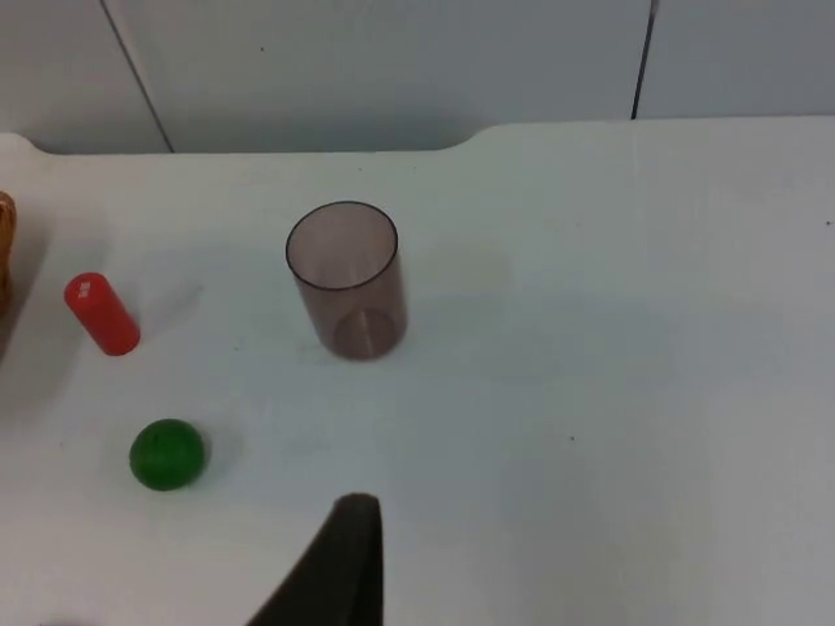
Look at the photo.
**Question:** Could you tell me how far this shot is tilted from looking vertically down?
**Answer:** 37°

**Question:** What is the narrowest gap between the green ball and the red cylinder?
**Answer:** 0.092 meters

